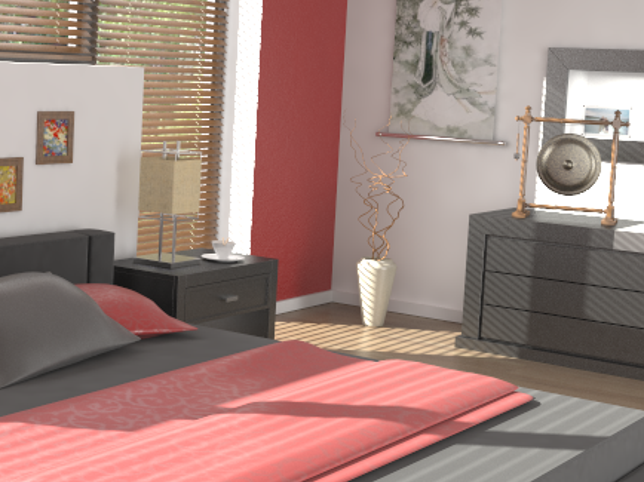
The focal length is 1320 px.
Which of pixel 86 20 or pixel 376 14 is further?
pixel 376 14

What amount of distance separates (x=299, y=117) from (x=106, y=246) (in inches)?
74.5

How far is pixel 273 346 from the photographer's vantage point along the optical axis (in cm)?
413

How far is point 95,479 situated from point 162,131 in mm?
3410

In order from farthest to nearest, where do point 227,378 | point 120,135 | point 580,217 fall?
1. point 580,217
2. point 120,135
3. point 227,378

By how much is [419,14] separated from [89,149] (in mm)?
2224

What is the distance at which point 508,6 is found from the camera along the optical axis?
644 cm

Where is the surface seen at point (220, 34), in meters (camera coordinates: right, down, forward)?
(-0.48, -0.98, 6.24)

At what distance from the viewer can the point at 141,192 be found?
5.19 m

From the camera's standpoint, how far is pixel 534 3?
6.37 meters

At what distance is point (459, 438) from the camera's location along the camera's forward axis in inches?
134

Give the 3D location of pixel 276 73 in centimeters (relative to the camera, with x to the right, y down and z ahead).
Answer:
(-22, -81, 637)

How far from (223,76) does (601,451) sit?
11.1ft

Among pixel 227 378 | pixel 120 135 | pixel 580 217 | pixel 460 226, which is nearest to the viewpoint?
pixel 227 378

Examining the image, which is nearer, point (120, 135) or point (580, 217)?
point (120, 135)

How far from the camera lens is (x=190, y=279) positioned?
502cm

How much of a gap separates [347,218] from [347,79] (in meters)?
0.73

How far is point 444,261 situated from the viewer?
6.72 meters

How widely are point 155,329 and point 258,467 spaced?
4.95ft

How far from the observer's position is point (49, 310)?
12.7 feet

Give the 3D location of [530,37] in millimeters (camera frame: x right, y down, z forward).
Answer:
(980, -967, 6392)

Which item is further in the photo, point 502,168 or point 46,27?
point 502,168

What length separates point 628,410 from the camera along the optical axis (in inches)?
151
